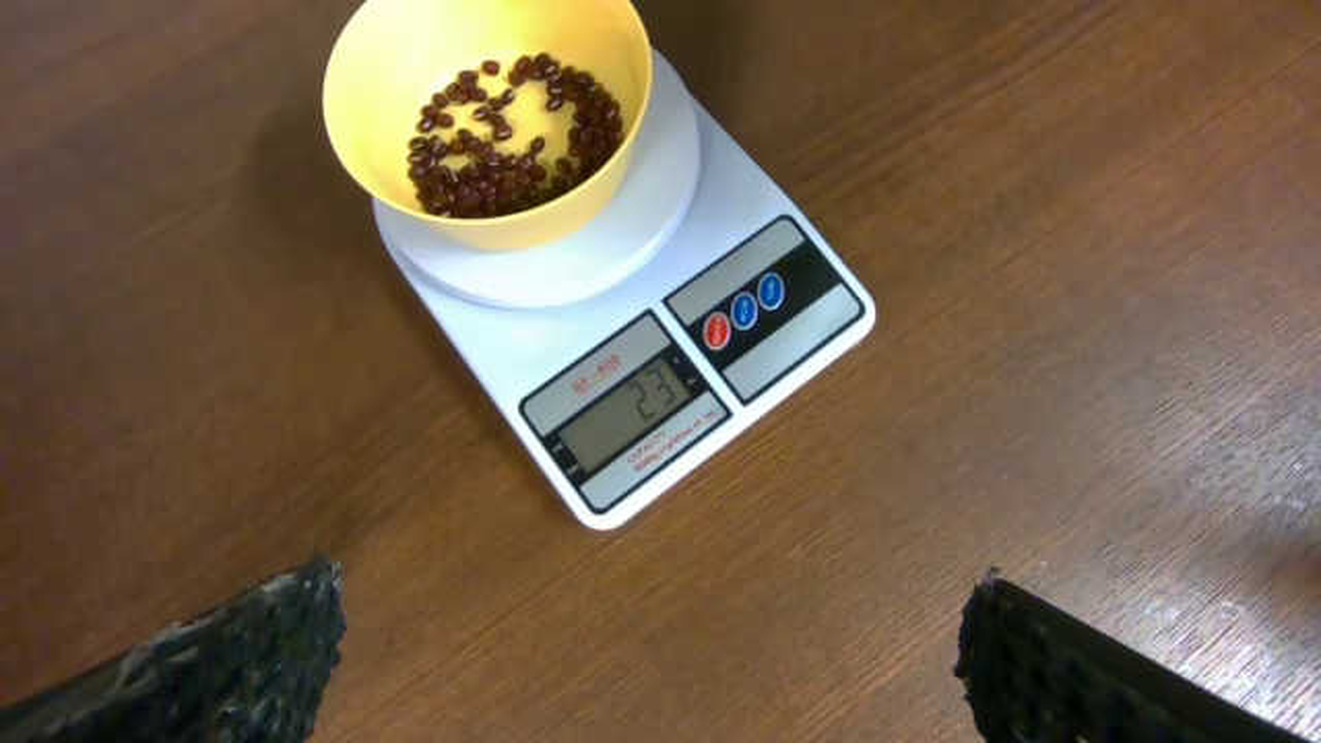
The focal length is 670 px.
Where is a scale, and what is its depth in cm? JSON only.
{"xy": [640, 331], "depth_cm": 27.7}
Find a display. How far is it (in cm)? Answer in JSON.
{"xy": [649, 395], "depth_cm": 27.2}
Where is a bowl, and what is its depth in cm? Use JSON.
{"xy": [409, 40], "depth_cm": 26.6}
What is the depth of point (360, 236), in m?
0.320
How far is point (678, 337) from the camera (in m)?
0.277
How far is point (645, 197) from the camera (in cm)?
27.8
